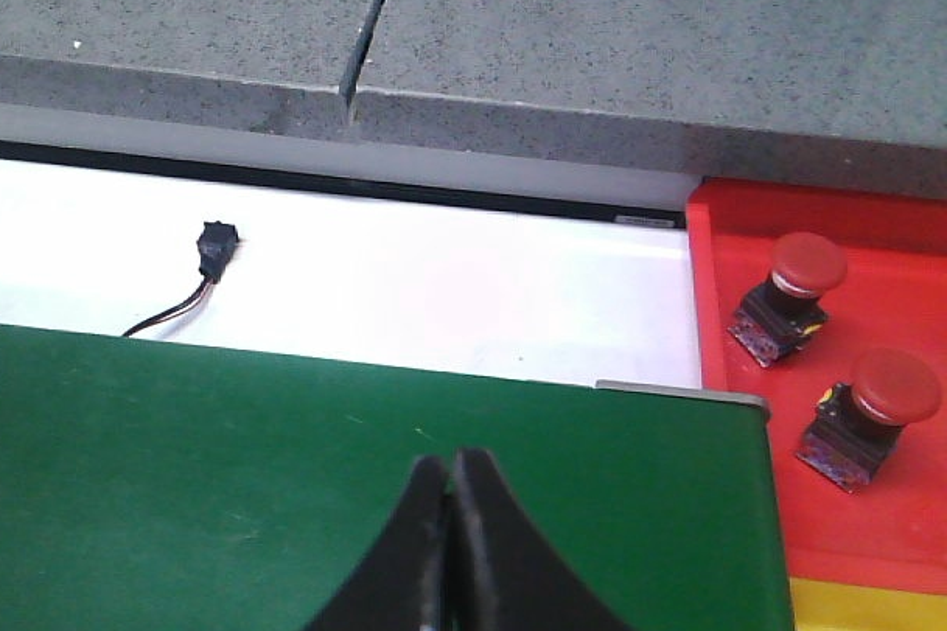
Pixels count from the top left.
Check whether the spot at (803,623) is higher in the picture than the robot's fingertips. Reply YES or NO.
NO

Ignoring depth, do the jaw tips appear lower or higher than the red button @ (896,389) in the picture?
lower

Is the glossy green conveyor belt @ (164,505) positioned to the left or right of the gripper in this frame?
left

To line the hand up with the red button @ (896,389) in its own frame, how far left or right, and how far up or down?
right: 19.8cm; down: 8.6cm

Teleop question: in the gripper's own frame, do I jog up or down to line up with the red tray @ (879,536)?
down

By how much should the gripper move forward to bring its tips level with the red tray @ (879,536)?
22.1cm

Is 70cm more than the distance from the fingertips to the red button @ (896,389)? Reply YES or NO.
YES

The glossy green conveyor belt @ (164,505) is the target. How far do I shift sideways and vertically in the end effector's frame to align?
left: 12.0cm; down: 11.8cm

